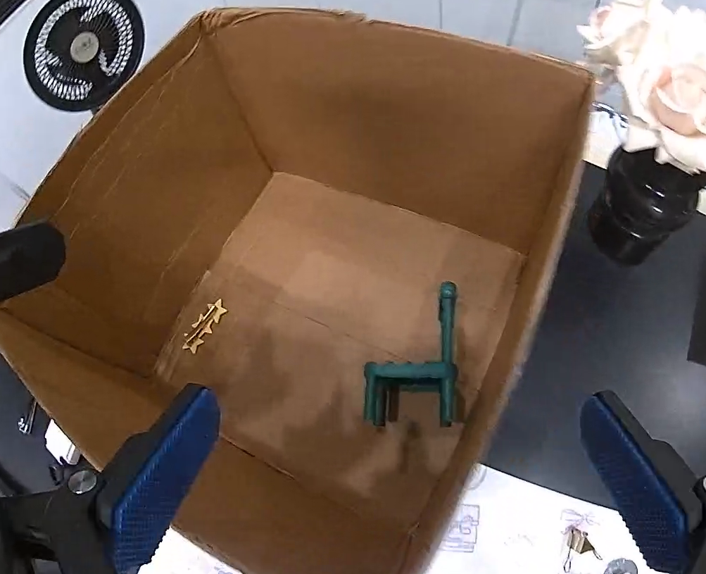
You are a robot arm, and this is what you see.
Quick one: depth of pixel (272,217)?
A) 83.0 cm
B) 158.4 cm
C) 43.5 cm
C
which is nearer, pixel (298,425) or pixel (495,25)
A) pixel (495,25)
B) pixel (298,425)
B
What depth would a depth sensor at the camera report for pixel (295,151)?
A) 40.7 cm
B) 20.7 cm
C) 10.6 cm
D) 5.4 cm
A
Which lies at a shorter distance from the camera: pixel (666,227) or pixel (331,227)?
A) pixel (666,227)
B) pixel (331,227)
A
